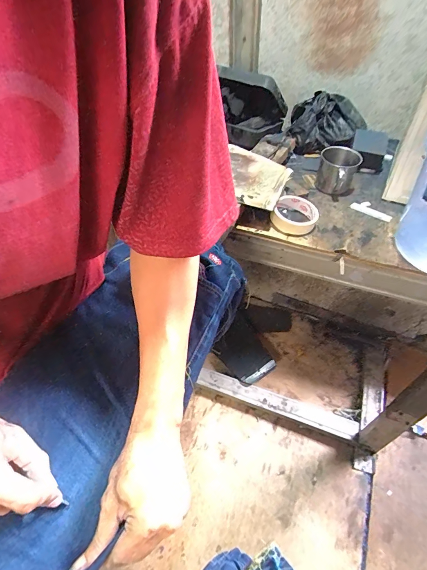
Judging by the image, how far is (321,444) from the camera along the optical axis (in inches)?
43.67

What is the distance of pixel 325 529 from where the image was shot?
3.192 feet

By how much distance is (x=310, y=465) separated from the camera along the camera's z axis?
3.530 feet

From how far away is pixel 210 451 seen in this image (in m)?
1.110

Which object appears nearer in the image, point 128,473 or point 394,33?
point 128,473

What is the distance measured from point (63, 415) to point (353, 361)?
3.985 ft

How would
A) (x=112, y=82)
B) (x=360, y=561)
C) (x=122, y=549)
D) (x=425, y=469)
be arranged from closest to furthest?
(x=112, y=82), (x=122, y=549), (x=360, y=561), (x=425, y=469)

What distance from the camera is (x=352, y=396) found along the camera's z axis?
1.201 meters

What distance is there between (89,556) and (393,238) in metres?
0.618

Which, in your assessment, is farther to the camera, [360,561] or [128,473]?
[360,561]

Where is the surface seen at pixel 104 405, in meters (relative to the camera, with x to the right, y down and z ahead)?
(-0.125, 0.138, 0.363)

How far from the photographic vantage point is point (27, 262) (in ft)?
0.882

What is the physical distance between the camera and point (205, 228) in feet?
1.052

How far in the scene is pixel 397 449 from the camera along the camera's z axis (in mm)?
1109

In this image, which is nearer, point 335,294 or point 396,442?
point 396,442

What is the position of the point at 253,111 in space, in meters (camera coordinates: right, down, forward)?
(0.097, -0.421, 0.768)

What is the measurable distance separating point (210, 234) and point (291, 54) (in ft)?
2.754

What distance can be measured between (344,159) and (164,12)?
21.86 inches

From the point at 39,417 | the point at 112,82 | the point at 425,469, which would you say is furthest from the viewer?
the point at 425,469

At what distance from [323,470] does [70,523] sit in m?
1.003

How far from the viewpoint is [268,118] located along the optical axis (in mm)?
764

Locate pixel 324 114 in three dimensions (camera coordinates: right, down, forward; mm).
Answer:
(269, -412, 763)

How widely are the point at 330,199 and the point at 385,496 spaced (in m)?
0.993
